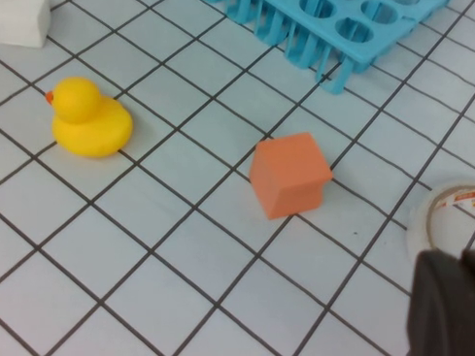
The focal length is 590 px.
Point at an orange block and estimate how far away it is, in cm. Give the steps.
Location: (288, 172)
Endpoints: (251, 184), (327, 164)
Apparent size = sqrt((327 - 251)^2 + (184 - 164)^2) = 79 px
Physical size: about 5.0 cm
Distance from the camera = focal length * physical size / apparent size = 590 * 5.0 / 79 = 37.3 cm
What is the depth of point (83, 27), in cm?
44.7
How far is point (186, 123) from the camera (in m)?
0.402
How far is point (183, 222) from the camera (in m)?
0.352
